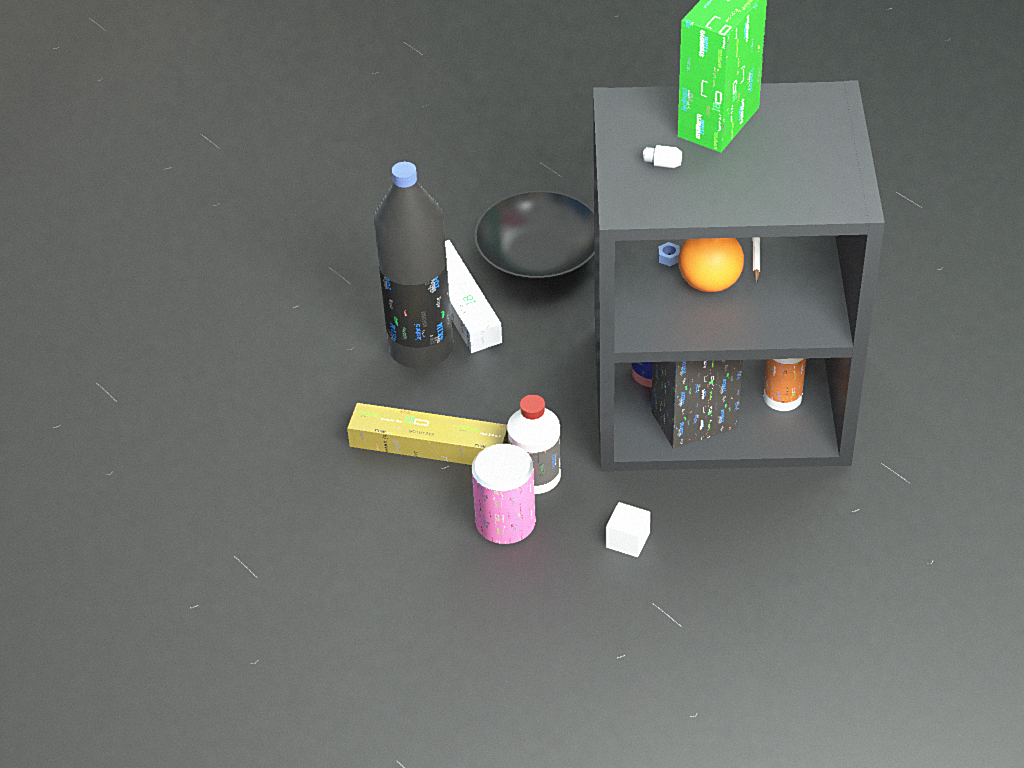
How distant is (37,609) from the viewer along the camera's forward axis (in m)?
2.427

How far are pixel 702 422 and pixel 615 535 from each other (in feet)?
0.652

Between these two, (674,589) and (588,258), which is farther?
(588,258)

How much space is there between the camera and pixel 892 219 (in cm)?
284.7

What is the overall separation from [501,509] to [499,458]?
2.42 inches

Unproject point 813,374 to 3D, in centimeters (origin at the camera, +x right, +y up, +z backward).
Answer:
(39.4, 1.2, -262.4)

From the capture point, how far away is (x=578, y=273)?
2.794m

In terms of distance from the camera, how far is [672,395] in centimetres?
248.1

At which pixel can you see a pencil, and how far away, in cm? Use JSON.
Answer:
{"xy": [756, 257], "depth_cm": 248.0}

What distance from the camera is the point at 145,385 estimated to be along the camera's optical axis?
2.676m

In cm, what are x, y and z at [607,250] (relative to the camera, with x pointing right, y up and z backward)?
(10.8, 15.1, -226.6)

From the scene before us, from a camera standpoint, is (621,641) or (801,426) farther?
(801,426)

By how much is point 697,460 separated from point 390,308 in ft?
1.462

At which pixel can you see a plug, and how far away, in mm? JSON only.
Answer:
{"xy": [663, 156], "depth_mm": 2295}

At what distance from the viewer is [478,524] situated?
246.9cm

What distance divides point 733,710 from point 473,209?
3.009 ft

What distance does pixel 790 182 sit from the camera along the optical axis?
7.503ft

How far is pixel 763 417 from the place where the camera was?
2.576 metres
